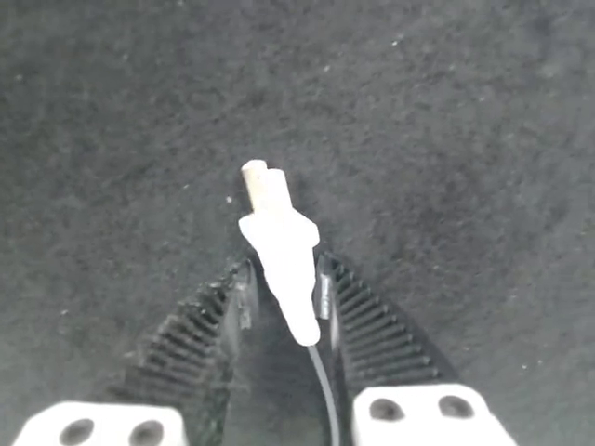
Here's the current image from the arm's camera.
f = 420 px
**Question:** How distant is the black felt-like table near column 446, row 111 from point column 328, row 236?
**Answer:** 4.7 centimeters

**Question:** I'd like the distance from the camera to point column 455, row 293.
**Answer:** 13.8 centimeters

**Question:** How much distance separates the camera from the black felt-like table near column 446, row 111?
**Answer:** 11.6 centimeters

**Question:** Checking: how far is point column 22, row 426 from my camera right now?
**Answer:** 12.7 centimeters

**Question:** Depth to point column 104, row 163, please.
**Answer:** 10.6 centimeters

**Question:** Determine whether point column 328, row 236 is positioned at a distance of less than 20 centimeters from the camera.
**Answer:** yes

